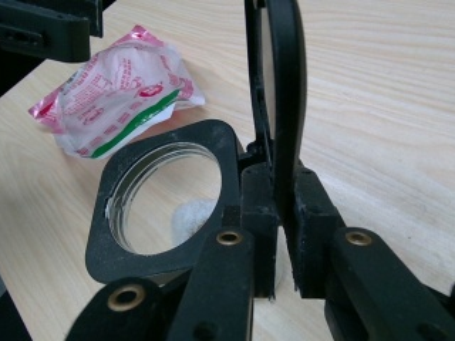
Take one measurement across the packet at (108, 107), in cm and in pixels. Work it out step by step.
Real size ≈ 12.7 cm
Edge pixels: (57, 143), (180, 57)
Size in pixels = sqrt((180 - 57)^2 + (143 - 57)^2) = 150 px
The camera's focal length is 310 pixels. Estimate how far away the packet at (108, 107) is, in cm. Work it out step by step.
Depth = focal length * real size / size in pixels = 310 * 12.7 / 150 = 26.2 cm
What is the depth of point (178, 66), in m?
0.271
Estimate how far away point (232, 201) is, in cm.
10.6
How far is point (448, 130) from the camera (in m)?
0.202
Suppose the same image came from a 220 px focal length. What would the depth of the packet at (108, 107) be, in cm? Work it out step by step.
Depth = focal length * real size / size in pixels = 220 * 12.7 / 150 = 18.6 cm
